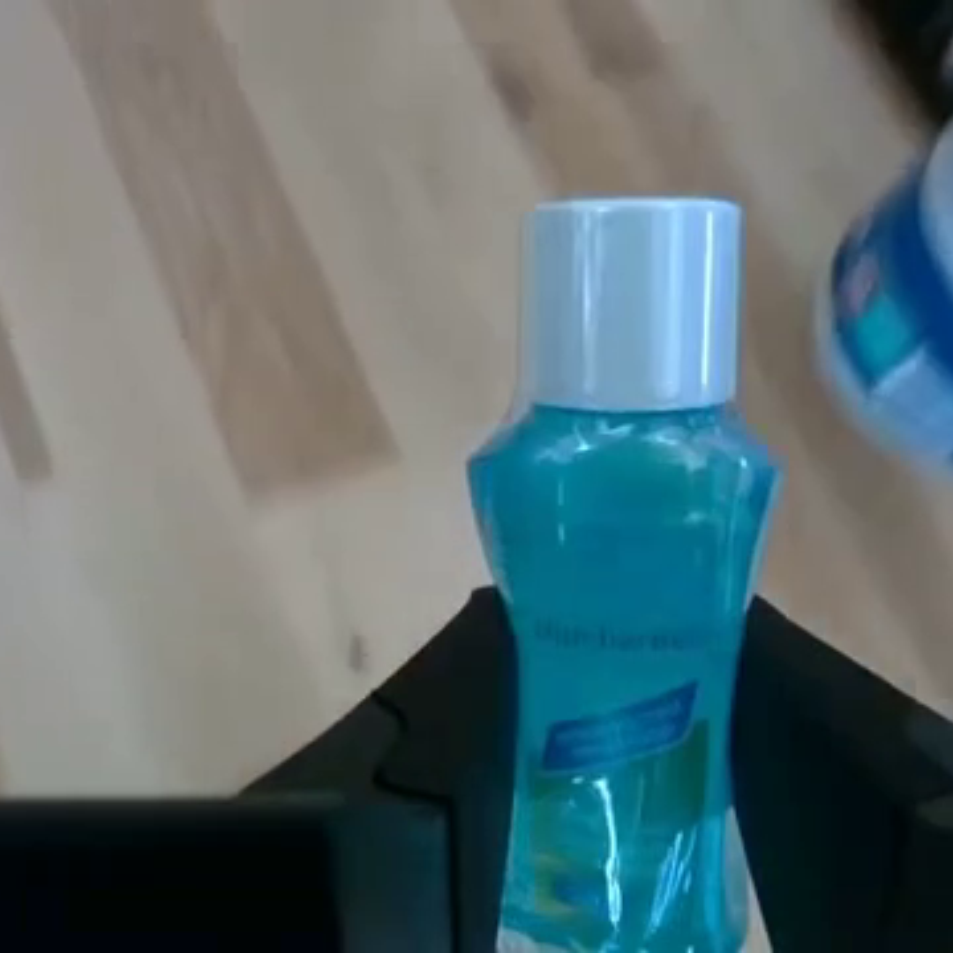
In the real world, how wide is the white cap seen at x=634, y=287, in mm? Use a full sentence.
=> The white cap seen at x=634, y=287 is roughly 23 mm across.
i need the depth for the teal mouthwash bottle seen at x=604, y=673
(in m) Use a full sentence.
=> The teal mouthwash bottle seen at x=604, y=673 is at a depth of 0.089 m.
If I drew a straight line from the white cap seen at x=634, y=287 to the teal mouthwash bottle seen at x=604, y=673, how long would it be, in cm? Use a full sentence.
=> A straight line from the white cap seen at x=634, y=287 to the teal mouthwash bottle seen at x=604, y=673 would be 4.0 cm long.
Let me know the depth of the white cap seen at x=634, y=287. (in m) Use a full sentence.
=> In camera coordinates, the white cap seen at x=634, y=287 has a depth of 0.086 m.
